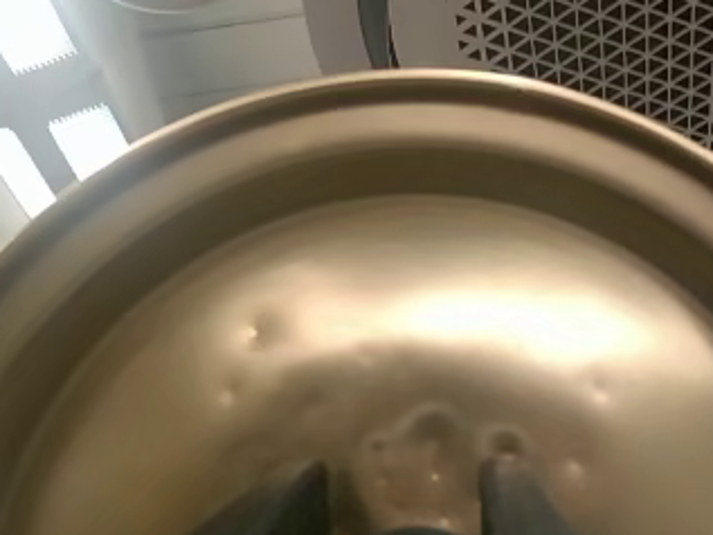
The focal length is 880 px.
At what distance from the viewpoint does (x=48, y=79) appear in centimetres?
144.2

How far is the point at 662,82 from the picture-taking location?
1.219 m

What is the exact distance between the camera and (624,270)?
0.148m

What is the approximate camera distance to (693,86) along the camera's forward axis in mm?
1221

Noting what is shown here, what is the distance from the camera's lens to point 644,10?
3.755 feet

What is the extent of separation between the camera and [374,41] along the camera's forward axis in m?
1.233

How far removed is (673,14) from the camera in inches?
44.99

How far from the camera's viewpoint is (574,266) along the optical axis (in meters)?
0.150

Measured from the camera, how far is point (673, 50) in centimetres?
118.2
